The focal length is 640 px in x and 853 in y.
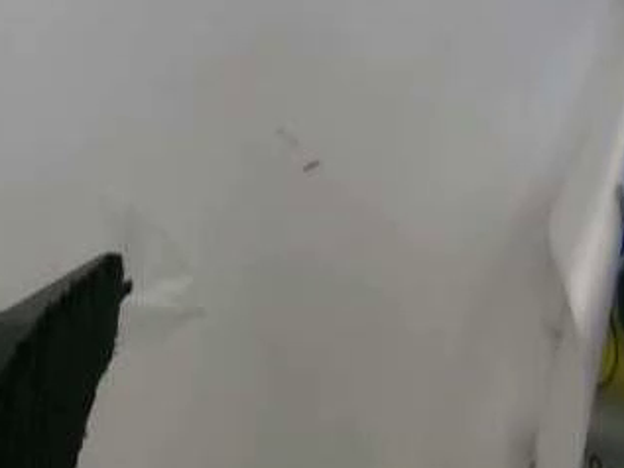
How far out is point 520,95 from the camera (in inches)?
16.06

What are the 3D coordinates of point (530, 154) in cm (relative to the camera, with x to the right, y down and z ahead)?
(14.2, -3.8, 41.2)

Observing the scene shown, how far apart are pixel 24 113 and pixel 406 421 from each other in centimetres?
28.2

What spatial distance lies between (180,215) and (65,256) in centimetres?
7.3

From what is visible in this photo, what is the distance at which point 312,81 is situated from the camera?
39.5cm

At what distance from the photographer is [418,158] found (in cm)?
40.5

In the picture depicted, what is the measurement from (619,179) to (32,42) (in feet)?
1.168

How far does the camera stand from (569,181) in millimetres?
410

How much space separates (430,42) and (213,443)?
0.238m

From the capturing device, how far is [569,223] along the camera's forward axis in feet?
1.290

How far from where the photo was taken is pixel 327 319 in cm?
40.9

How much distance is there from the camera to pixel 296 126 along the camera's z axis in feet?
1.301

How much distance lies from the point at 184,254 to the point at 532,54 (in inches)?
9.50

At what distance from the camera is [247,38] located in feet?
1.276

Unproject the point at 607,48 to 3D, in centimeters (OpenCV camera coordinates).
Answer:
(19.0, -9.0, 41.0)

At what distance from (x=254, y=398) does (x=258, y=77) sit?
6.04 inches

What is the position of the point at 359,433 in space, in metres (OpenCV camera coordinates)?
(0.031, 0.101, 0.418)

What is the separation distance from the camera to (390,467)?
1.384 ft
